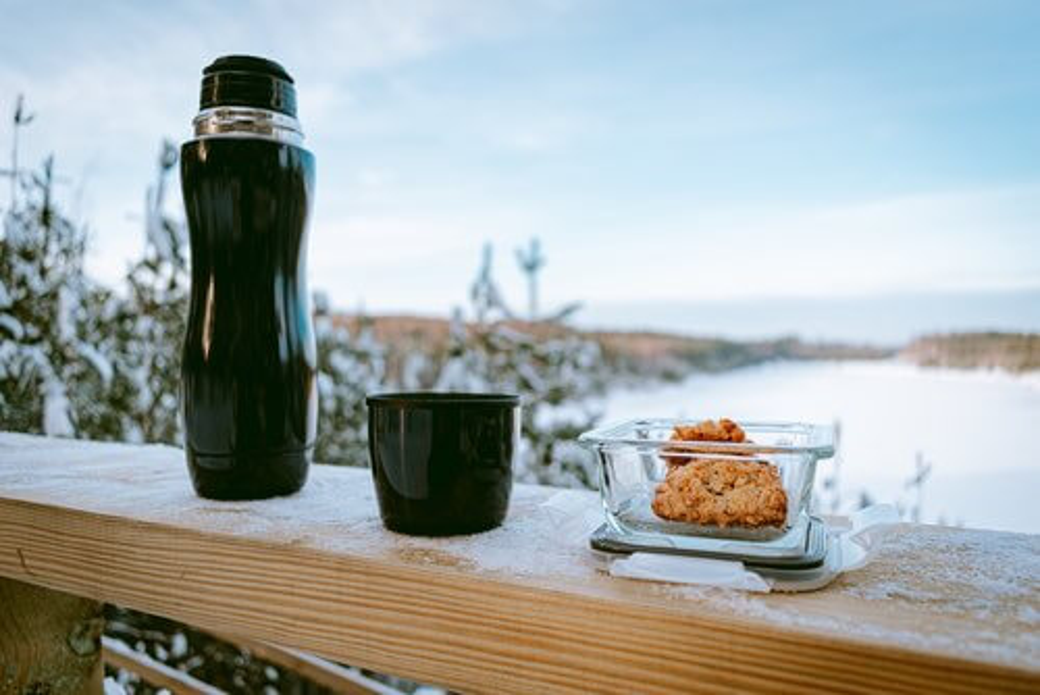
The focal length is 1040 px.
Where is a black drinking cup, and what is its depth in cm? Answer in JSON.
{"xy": [442, 458], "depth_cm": 54.2}
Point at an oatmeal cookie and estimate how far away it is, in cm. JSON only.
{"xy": [722, 494], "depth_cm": 51.1}
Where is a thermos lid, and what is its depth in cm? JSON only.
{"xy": [248, 84], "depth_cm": 63.0}
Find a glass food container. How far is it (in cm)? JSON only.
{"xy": [720, 475], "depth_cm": 51.4}
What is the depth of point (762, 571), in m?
0.48
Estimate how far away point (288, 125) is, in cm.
64.3
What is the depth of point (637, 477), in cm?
53.9
